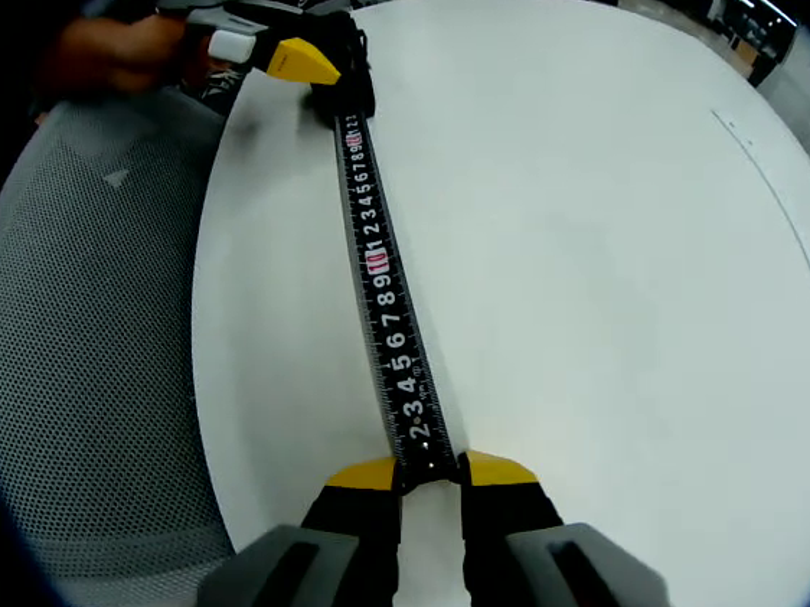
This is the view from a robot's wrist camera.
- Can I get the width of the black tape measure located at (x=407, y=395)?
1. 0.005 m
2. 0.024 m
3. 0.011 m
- 2
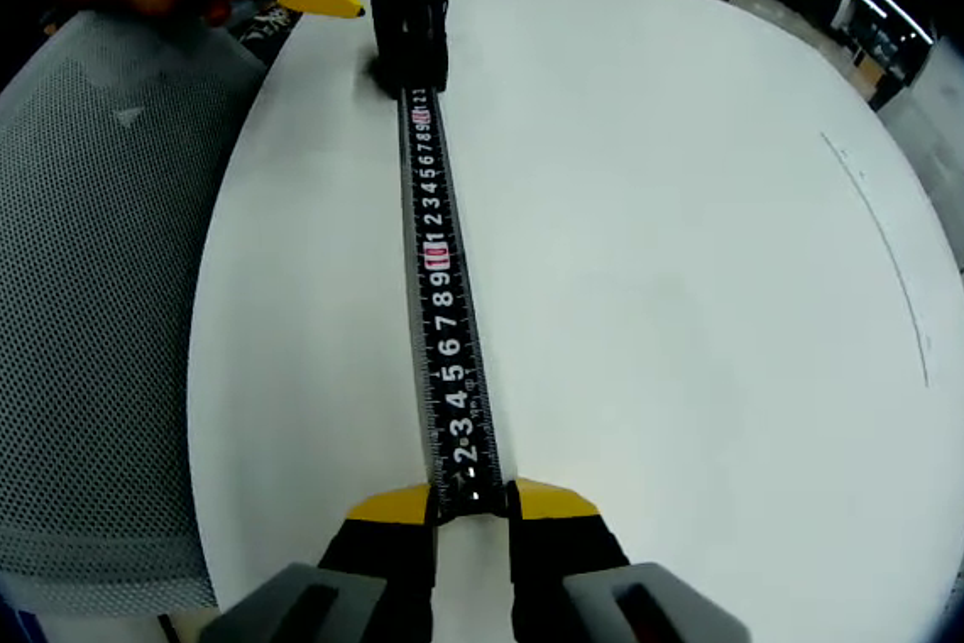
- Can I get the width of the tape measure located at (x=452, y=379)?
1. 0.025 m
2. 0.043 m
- 1
